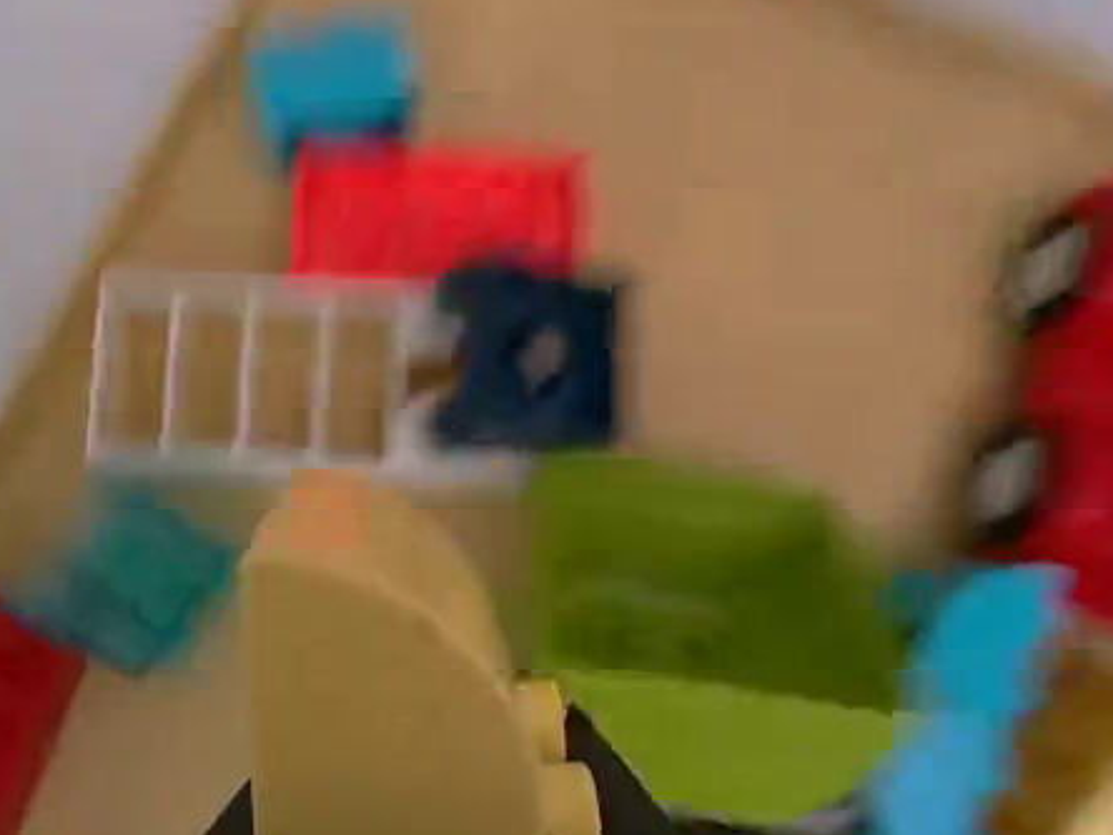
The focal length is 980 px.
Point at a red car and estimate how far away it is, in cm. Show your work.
Location: (1094, 485)
Endpoints: (1090, 191), (1090, 610)
Apparent size = 610 - 191 = 419 px
True size ≈ 8.6 cm
Distance from the camera = focal length × true size / apparent size = 980 × 8.6 / 419 = 20.1 cm
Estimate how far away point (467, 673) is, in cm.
6.6
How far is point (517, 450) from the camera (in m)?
0.170
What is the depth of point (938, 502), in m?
0.206
